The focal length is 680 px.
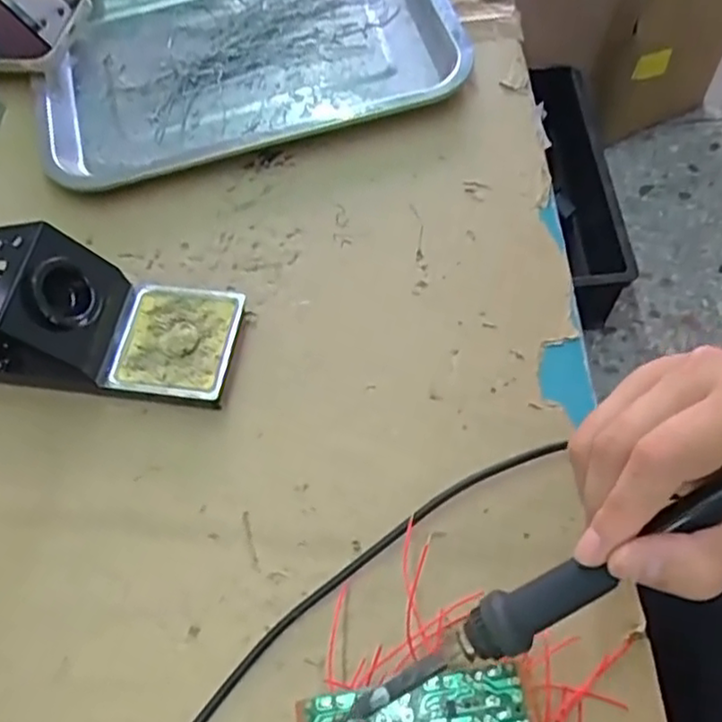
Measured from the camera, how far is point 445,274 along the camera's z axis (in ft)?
1.405

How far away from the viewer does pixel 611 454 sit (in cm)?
23.3

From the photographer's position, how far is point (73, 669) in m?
0.342

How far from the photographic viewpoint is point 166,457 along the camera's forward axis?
15.36 inches

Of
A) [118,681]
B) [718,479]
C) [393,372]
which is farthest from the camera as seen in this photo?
[393,372]

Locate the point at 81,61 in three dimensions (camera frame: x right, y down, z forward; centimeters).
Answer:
(-21.7, -23.3, 54.2)

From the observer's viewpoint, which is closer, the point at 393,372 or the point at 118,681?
the point at 118,681

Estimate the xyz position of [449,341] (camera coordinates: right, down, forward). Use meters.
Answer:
(0.053, -0.011, 0.406)

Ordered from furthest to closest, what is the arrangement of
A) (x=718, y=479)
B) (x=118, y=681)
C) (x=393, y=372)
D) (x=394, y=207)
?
(x=394, y=207) → (x=393, y=372) → (x=118, y=681) → (x=718, y=479)

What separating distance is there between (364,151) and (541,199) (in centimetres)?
12.5

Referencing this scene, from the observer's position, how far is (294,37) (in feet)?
1.725

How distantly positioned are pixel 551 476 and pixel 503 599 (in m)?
0.122

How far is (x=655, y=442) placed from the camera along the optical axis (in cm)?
21.8

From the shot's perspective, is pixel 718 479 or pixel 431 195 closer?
pixel 718 479

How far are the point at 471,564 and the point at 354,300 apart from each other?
0.174 metres

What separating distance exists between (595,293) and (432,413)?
82.3 cm

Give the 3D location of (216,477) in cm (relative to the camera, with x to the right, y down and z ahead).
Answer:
(-8.1, 6.5, 38.0)

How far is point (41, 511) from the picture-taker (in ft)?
1.260

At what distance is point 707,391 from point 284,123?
1.186 feet

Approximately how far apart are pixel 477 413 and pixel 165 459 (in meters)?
0.180

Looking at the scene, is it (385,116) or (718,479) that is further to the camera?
(385,116)

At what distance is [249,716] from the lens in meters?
0.327

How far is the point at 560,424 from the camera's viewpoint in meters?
0.373
